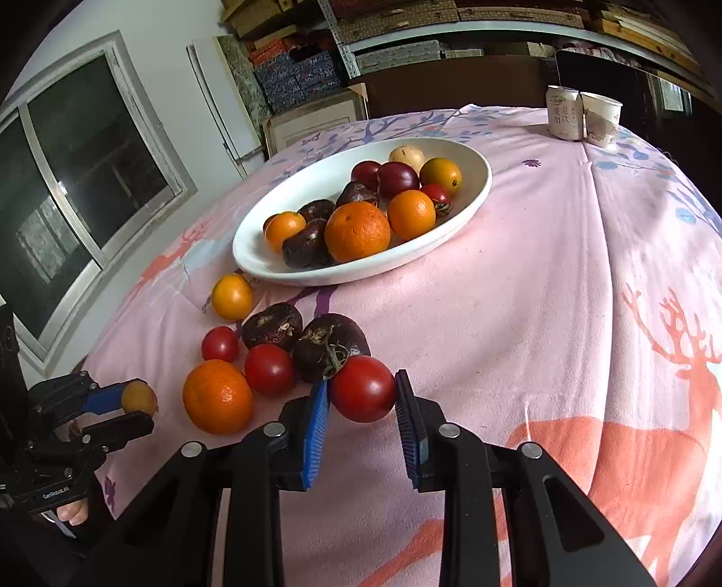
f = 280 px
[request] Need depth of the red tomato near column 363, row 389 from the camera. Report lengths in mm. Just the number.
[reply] 108
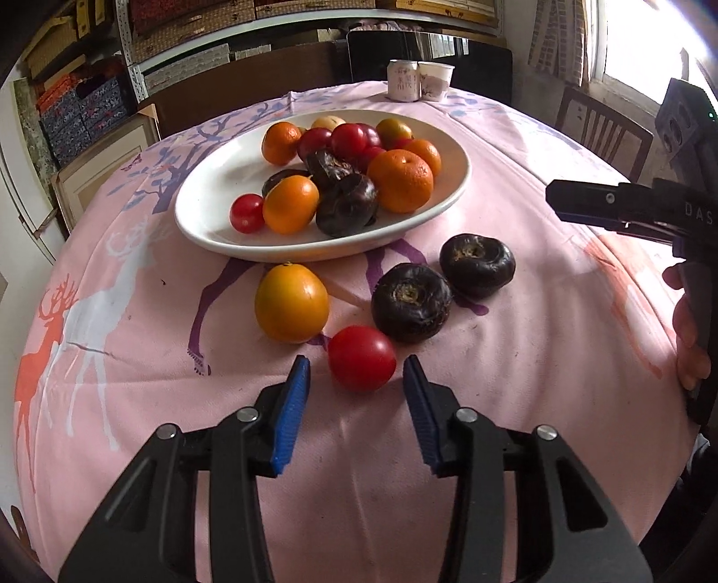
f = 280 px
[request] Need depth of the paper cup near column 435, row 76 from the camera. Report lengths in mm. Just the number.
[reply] 396
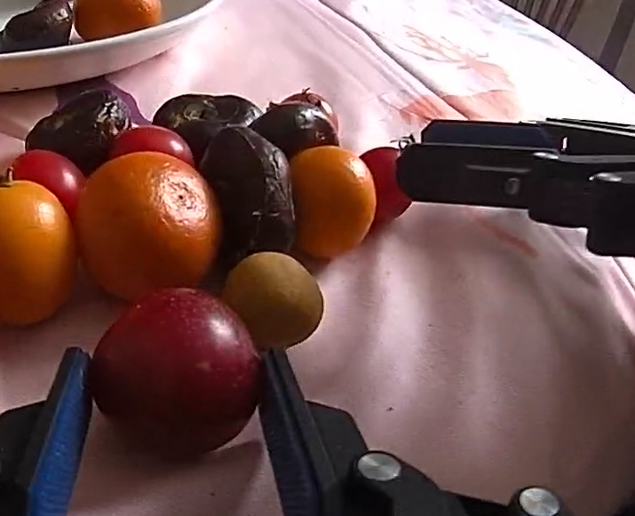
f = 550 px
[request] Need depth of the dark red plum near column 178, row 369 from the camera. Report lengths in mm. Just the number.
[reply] 101
